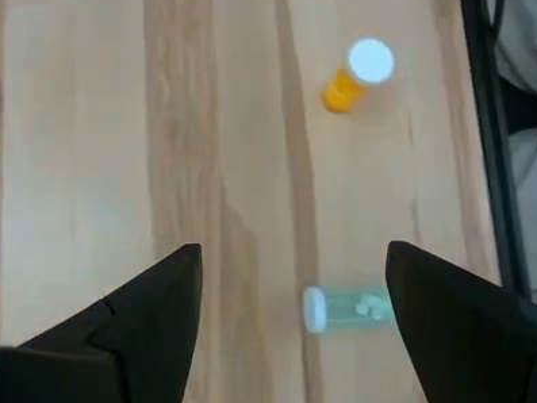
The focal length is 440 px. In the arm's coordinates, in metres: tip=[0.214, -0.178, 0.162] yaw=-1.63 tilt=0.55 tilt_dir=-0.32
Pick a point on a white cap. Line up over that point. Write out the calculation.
White cap: pixel (372, 58)
Spot straight below the gripper: (227, 265)
Offset right in the picture: about 0.073 m
Offset up in the picture: about 0.115 m
Picture right, in the arm's axes = (cos(yaw), sin(yaw)) = (cos(-1.63), sin(-1.63)) = (-0.059, -0.998)
Picture up, in the arm's axes = (-sin(yaw), cos(yaw)) = (0.998, -0.059)
Move = offset right * picture right + offset up * picture up = 0.073 * (-0.059, -0.998) + 0.115 * (0.998, -0.059) = (0.110, -0.080) m
Target = tip + move = (0.214, -0.178) + (0.110, -0.080) = (0.324, -0.258) m
Length of the move = sqrt(0.110^2 + (-0.080)^2) = 0.136 m
Lined up to begin with (within 0.02 m)? 0.136 >= 0.02, so no
